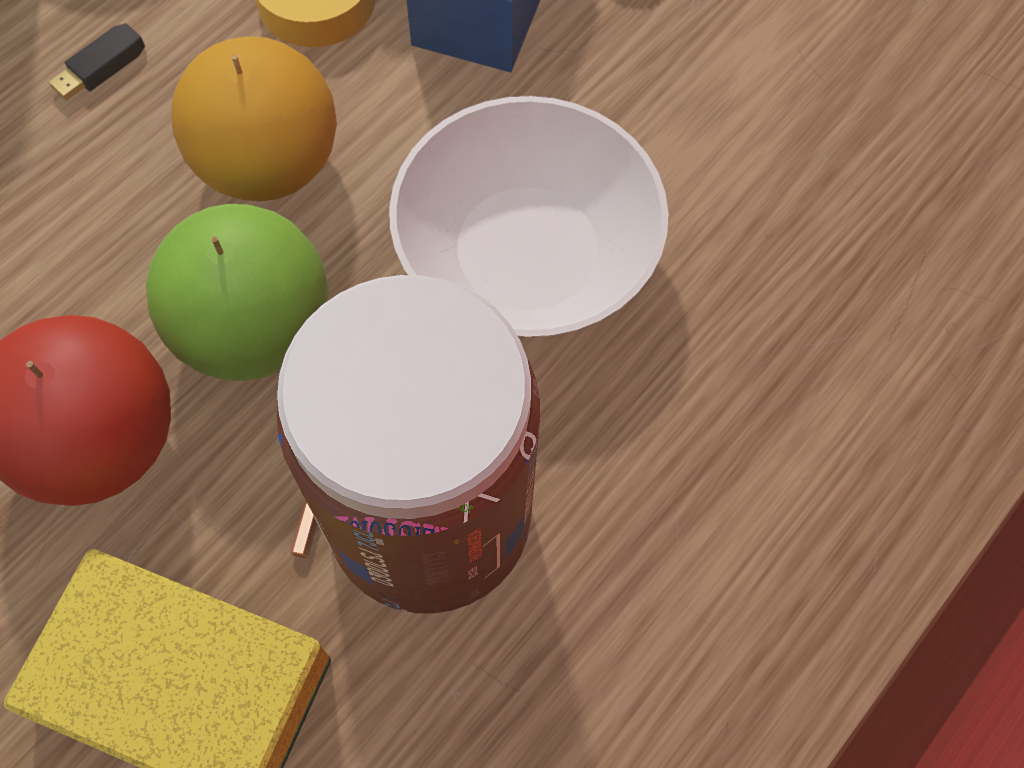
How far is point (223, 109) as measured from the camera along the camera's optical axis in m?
0.489

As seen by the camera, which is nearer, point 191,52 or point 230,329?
point 230,329

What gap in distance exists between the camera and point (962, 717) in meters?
0.463

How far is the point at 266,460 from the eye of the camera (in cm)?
49.5

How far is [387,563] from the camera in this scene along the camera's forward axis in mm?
392

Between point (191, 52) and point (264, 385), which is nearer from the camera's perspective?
point (264, 385)

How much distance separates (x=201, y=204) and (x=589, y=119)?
0.618ft

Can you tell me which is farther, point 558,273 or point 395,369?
point 558,273

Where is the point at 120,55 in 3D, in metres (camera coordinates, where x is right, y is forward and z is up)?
(-0.195, 0.568, 0.163)

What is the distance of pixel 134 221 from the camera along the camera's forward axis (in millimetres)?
541

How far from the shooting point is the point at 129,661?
427mm

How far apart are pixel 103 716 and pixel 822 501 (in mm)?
300

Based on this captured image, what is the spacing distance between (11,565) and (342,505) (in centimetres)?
19.9

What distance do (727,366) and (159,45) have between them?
1.079 feet

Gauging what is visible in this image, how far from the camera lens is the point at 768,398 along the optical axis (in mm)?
509

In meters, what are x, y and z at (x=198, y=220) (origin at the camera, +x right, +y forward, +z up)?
(-0.128, 0.467, 0.067)

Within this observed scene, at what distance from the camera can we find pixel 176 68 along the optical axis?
576 millimetres
